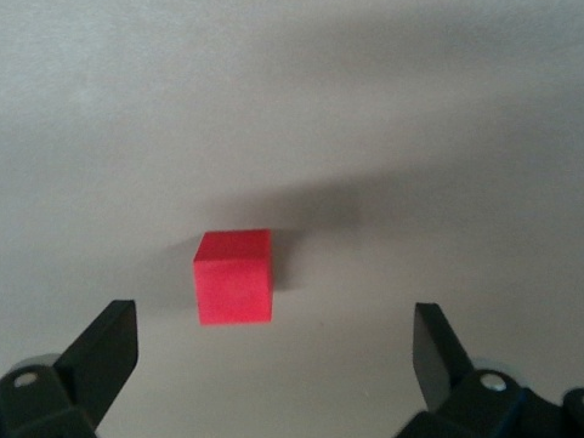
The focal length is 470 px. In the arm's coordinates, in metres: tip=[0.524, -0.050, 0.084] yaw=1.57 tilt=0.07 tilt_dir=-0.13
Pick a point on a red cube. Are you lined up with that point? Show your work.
Red cube: pixel (233, 261)
Spot straight below the gripper: (287, 251)
Error right in the picture: about -0.021 m
Error up in the picture: about 0.010 m, ignoring height (the point only appears below the landing spot because of the viewpoint)
Picture right, in the arm's axes = (cos(yaw), sin(yaw)) = (cos(1.57), sin(1.57)) = (0.001, 1.000)
Picture up, in the arm's axes = (-sin(yaw), cos(yaw)) = (-1.000, 0.001)
Move = error right * picture right + error up * picture up = -0.021 * (0.001, 1.000) + 0.010 * (-1.000, 0.001) = (-0.010, -0.021) m
New position = tip + move = (0.524, -0.050) + (-0.010, -0.021) = (0.514, -0.071) m
Distance to move = sqrt((-0.010)^2 + (-0.021)^2) = 0.023 m
Lined up (within 0.02 m)? 0.023 >= 0.02, so no
